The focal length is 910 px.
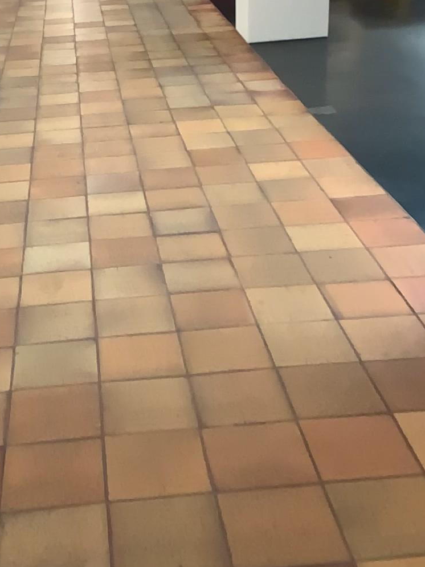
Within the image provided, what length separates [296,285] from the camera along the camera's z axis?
3095 millimetres

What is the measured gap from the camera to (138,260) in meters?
3.27

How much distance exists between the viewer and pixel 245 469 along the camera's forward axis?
2.24 meters

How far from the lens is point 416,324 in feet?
9.37

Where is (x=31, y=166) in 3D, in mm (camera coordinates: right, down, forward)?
(-840, -543, 4140)

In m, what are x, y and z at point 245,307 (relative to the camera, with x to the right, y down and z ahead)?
(0.10, 0.07, 2.97)

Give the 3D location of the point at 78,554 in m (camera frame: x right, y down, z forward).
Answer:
(-0.29, 0.58, 2.00)

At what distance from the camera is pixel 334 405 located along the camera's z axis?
2.48m

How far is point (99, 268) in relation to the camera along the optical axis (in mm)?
3214

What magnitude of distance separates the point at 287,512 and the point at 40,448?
25.4 inches

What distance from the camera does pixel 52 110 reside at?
4.85m

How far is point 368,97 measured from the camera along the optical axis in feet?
16.0

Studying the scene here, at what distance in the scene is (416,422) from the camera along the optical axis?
2.40 m

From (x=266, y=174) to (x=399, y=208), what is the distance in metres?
0.63
